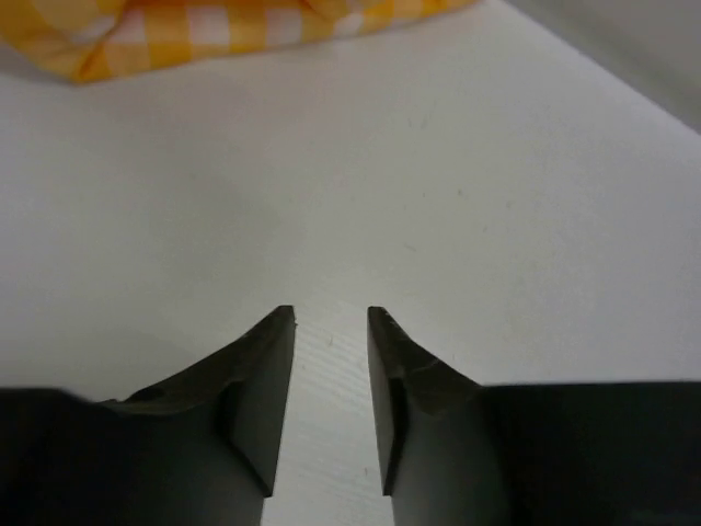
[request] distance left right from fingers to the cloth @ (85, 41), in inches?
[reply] 6 in left.
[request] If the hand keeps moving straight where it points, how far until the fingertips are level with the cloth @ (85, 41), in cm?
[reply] About 17 cm.
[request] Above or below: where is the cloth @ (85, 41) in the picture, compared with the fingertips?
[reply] Above.
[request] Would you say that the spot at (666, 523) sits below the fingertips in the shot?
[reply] Yes.
